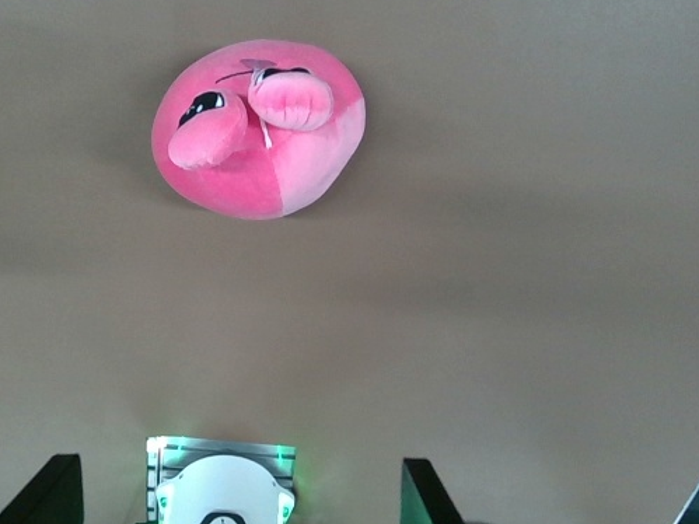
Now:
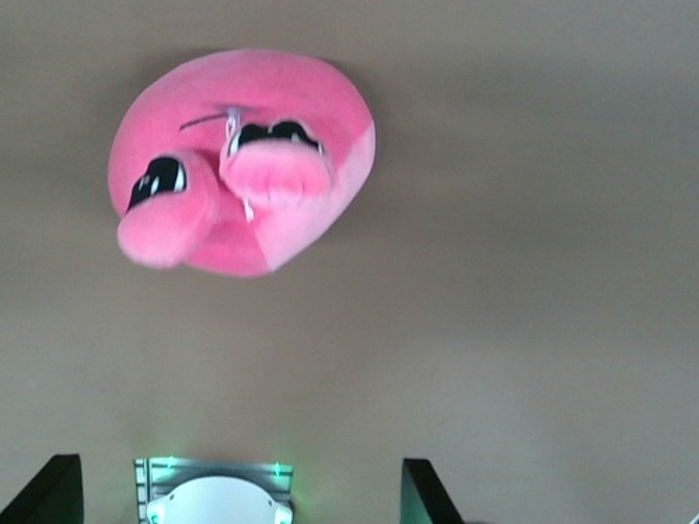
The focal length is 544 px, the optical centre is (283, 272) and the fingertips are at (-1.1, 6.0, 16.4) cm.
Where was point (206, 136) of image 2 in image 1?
[236, 84]
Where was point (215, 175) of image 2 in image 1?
[244, 104]
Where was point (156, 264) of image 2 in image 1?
[197, 165]
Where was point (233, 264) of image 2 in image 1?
[252, 193]
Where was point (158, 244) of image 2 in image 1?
[203, 143]
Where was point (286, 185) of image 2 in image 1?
[298, 102]
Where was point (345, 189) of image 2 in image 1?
[342, 142]
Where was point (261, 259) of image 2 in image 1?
[276, 187]
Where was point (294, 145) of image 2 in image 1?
[305, 75]
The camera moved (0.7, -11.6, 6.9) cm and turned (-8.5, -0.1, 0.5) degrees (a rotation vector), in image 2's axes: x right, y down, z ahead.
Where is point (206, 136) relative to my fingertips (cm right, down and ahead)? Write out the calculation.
Same point in image 1: (236, 84)
Lens distortion: small
Without the rotation = (236, 84) rotated by (8.5, 0.1, -0.5) degrees = (232, -11)
Disparity in y = -11 − 136 = -147 px
Pixels from centre = -11 − 272 = -283 px
Depth = (focal length × move down − pixels from centre × move ahead) / disparity = (544 × (-11.6) − (-283) × 6.9) / (-147) = (-6310.4 − (-1952.7)) / (-147) = -4357.7 / (-147) = 29.6 cm
Right of the camera = (x − centre x) × depth / focal length = (206 − 283) × 29.6 / 544 = -4.2 cm
Down from the camera = (y − centre y) × depth / focal length = (136 − 272) × 29.6 / 544 = -7.4 cm
From the fingertips = (right, down, depth) − fingertips = (-4.2, -7.4, 29.6) − (-1.1, 6.0, 16.4) = (-3.1, -13.4, 13.2) cm
Between the fingers? no
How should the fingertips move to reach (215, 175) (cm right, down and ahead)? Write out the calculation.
Same point in image 1: (244, 104)
Lens distortion: small
Without the rotation = (244, 104) rotated by (8.5, 0.1, -0.5) degrees = (241, 11)
Disparity in y = 11 − 175 = -164 px
Pixels from centre = 11 − 272 = -261 px
Depth = (focal length × move down − pixels from centre × move ahead) / disparity = (544 × (-11.6) − (-261) × 6.9) / (-164) = (-6310.4 − (-1800.9)) / (-164) = -4509.5 / (-164) = 27.5 cm
Right of the camera = (x − centre x) × depth / focal length = (215 − 283) × 27.5 / 544 = -3.4 cm
Down from the camera = (y − centre y) × depth / focal length = (175 − 272) × 27.5 / 544 = -4.9 cm
From the fingertips = (right, down, depth) − fingertips = (-3.4, -4.9, 27.5) − (-1.1, 6.0, 16.4) = (-2.3, -10.9, 11.1) cm
Between the fingers? no
